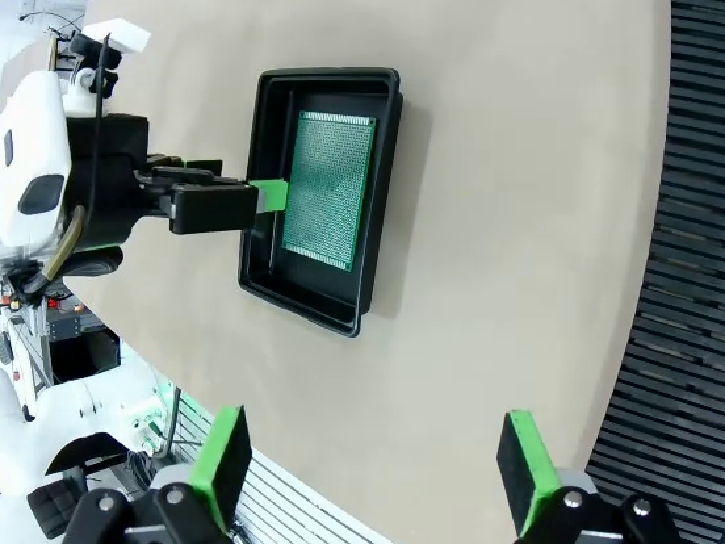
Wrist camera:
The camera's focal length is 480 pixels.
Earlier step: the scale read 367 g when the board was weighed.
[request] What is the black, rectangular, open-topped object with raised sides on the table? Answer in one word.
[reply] Tray
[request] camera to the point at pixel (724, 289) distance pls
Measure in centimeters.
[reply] ~19.5 centimeters
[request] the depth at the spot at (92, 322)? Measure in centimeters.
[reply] ~183.7 centimeters
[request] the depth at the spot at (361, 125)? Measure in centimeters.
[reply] ~34.4 centimeters
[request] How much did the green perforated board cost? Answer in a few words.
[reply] Can't tell from the photo.
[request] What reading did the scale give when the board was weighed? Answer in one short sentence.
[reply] The scale read 367 g.
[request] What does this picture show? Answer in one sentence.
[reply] A robot arm's gripper reaches into a black tray holding a green perforated board on a beige table, with another gripper's green-tipped fingers at the bottom edge.
